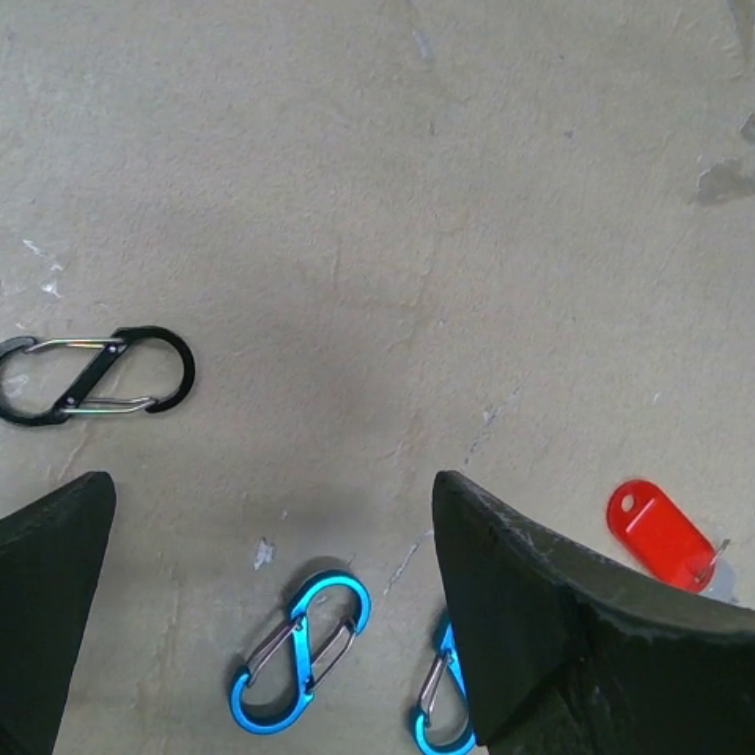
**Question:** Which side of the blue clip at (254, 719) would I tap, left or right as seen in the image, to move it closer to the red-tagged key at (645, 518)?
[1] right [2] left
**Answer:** 2

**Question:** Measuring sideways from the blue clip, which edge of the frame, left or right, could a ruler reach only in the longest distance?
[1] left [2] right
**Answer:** 2

